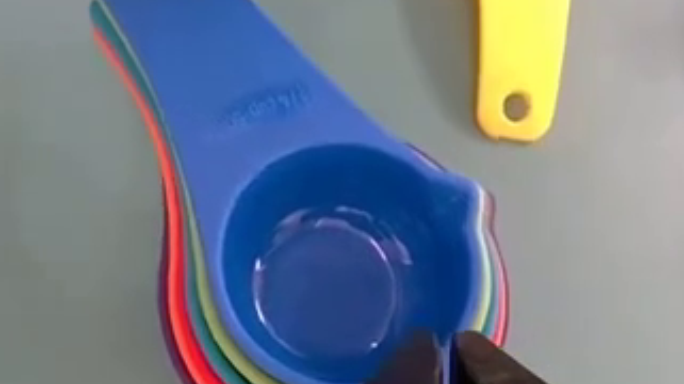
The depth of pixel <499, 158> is 9.9 in.
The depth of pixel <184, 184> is 6.1 in.
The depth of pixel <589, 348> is 9.1 in.
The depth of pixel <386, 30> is 10.4 in.
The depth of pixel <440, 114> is 10.0 in.
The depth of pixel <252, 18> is 7.0 in.
